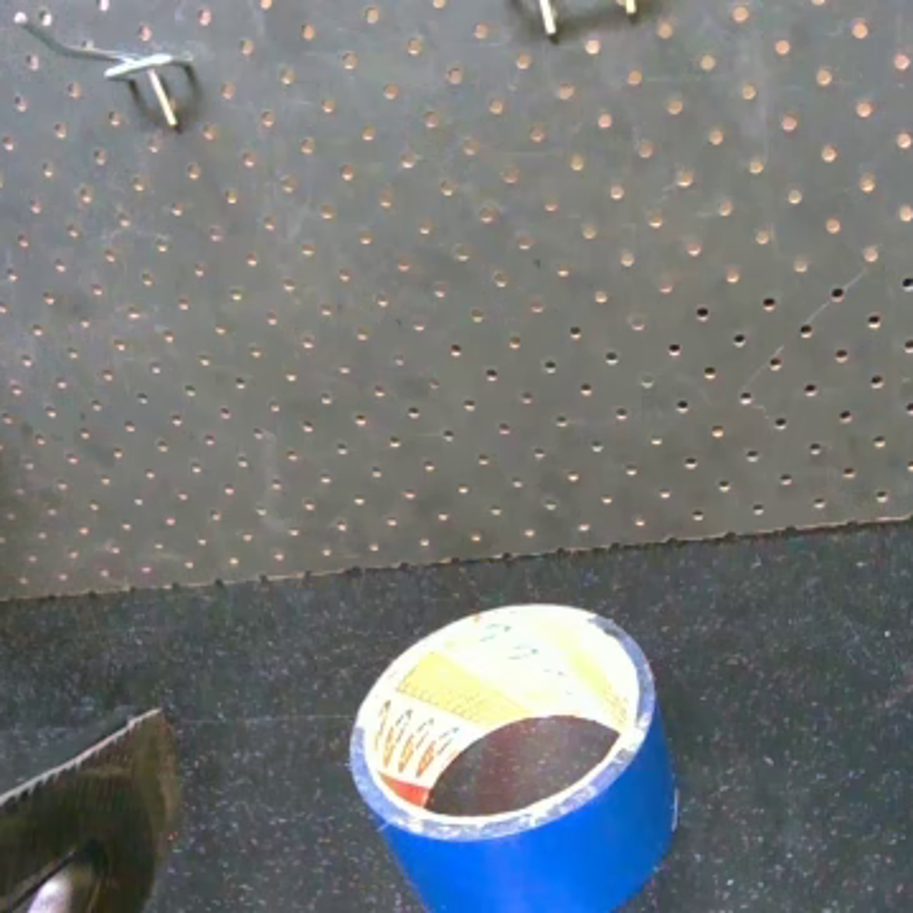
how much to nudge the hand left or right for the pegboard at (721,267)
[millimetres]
right by 59 mm
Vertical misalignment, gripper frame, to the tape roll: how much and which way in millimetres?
down by 151 mm
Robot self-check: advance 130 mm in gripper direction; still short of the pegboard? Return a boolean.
true
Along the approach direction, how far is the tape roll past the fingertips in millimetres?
125 mm
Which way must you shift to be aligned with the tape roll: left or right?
left
